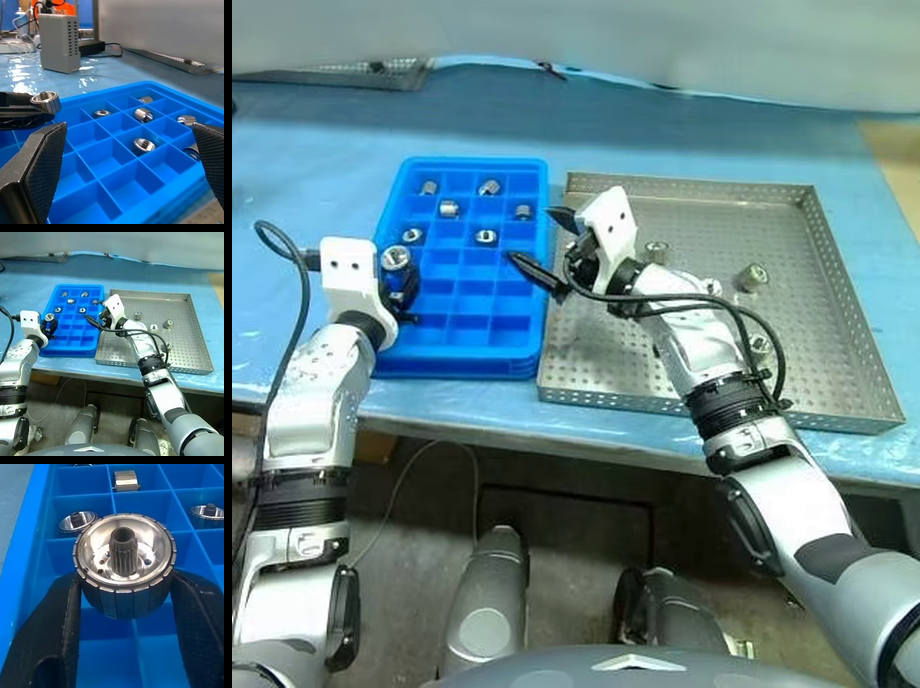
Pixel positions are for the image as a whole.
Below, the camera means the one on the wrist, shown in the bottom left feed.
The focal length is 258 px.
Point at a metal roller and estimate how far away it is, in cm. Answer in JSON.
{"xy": [125, 564], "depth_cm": 9.2}
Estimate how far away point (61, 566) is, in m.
0.183
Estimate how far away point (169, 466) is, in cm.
25.6
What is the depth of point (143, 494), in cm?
21.5
